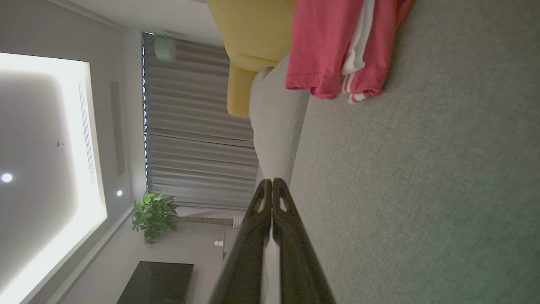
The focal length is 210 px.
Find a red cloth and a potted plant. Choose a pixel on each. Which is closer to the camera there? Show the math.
Red cloth: pixel (325, 19), depth ≈ 20.5 cm
Potted plant: pixel (154, 213), depth ≈ 316.4 cm
Comparison: 20.5 < 316.4
Answer: red cloth
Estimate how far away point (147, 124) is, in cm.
349.0
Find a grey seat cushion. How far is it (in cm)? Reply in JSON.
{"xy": [415, 182], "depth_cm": 13.2}
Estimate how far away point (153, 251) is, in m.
2.97
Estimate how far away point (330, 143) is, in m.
0.24
